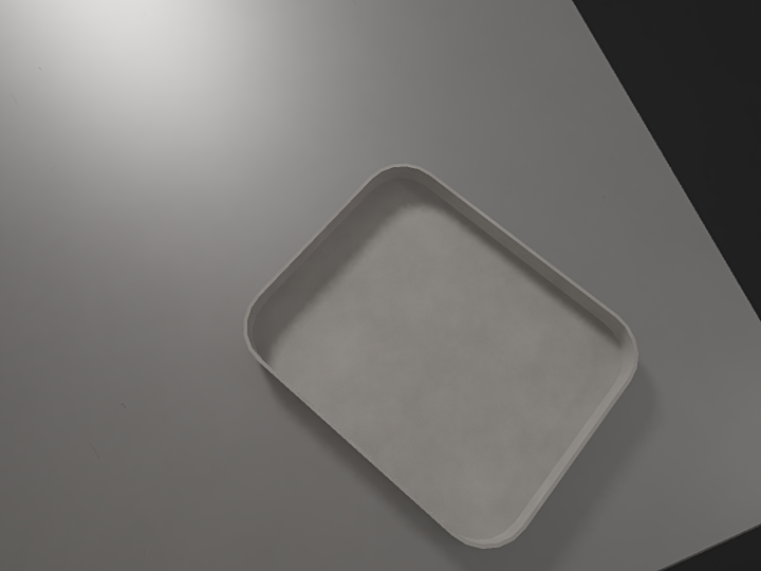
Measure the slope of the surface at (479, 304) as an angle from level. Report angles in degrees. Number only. 0
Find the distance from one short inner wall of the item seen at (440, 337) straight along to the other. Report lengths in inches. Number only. 10
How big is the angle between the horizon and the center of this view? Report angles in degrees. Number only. 73
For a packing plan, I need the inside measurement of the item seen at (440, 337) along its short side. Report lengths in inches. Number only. 8
